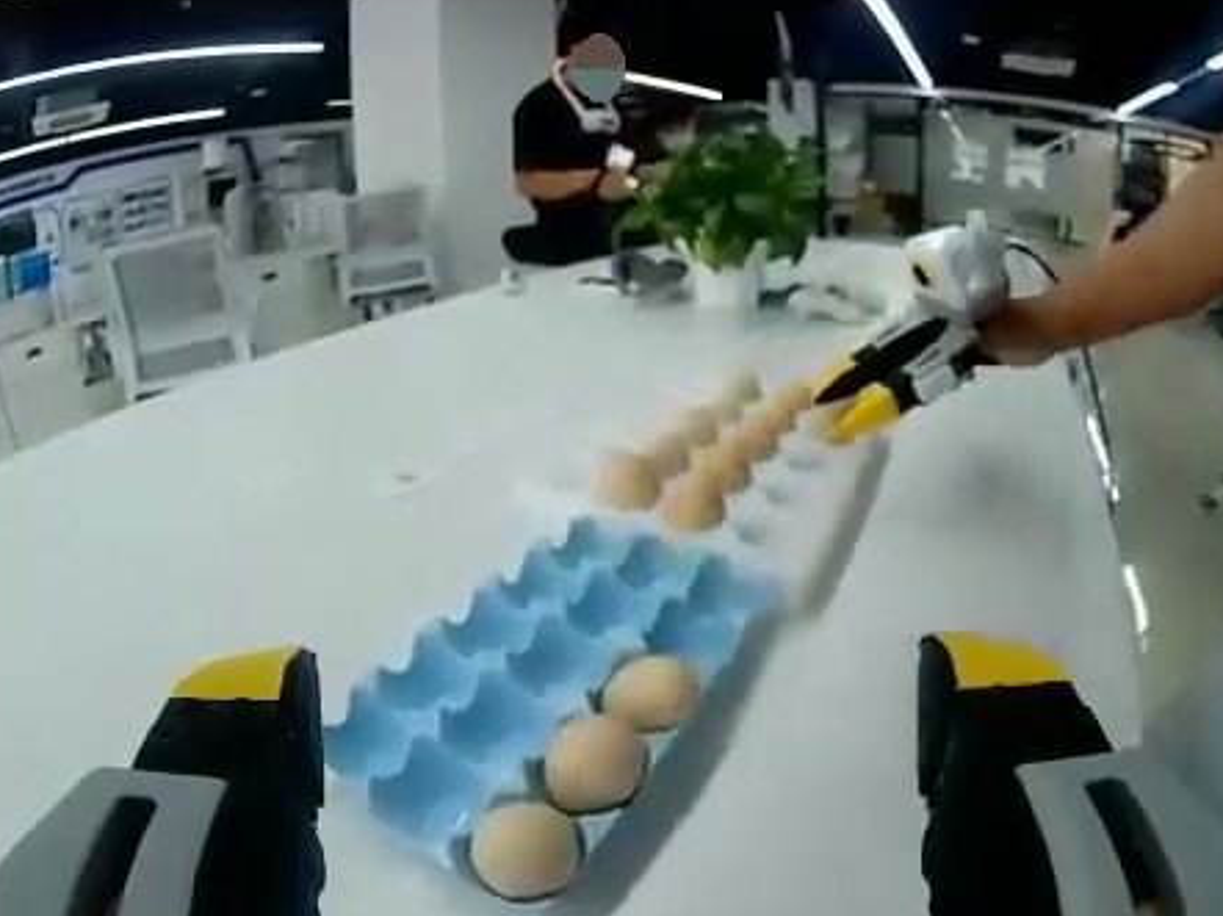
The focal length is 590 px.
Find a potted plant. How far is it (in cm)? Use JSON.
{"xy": [734, 206], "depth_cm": 89.2}
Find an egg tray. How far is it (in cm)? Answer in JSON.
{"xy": [444, 737], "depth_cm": 21.6}
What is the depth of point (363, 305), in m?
2.696
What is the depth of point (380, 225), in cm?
276.6
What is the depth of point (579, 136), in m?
1.671
